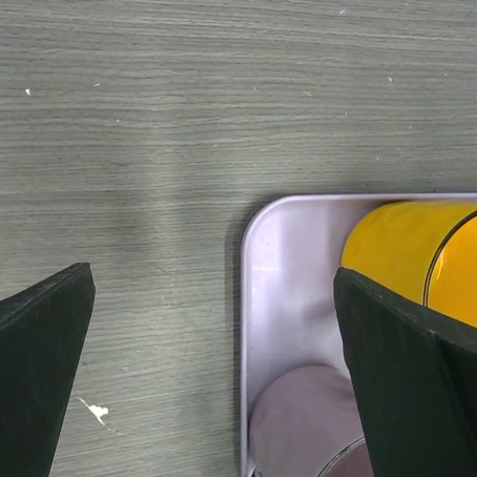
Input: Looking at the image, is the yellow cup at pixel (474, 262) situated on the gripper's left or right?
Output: Right
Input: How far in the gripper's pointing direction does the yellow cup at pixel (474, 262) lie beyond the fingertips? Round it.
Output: Approximately 6 centimetres
